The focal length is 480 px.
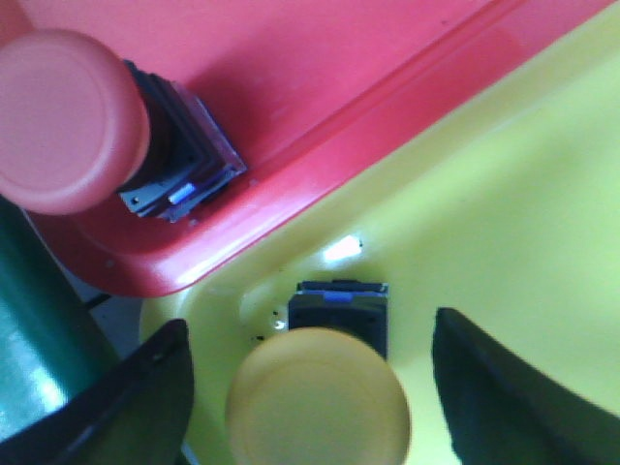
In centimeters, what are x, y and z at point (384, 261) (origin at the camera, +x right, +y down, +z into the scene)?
(2.7, 1.4, 16.9)

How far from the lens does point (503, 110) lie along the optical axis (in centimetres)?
15.6

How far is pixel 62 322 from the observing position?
0.392ft

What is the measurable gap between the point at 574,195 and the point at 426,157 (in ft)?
0.16

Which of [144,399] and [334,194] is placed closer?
[144,399]

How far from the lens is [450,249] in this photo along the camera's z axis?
165 mm

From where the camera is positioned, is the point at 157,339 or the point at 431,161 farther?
the point at 431,161

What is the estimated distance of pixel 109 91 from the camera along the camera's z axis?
0.10 meters

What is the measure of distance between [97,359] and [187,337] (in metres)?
0.03

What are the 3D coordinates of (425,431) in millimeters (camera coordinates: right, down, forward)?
(42, 74, 170)

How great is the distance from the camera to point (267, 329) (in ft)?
0.57

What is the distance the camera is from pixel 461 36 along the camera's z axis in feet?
0.45

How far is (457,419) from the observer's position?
10.1cm

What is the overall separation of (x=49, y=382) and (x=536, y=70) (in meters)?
0.15

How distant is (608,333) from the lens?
15.9 centimetres

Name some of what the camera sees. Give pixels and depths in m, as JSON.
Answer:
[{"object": "red button", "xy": [68, 120], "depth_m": 0.098}, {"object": "red tray", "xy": [320, 87], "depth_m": 0.168}, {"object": "yellow button", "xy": [319, 399], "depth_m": 0.095}, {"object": "yellow tray", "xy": [504, 214], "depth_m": 0.162}]

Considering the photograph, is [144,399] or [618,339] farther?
[618,339]

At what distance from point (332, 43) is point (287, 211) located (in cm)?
6.6
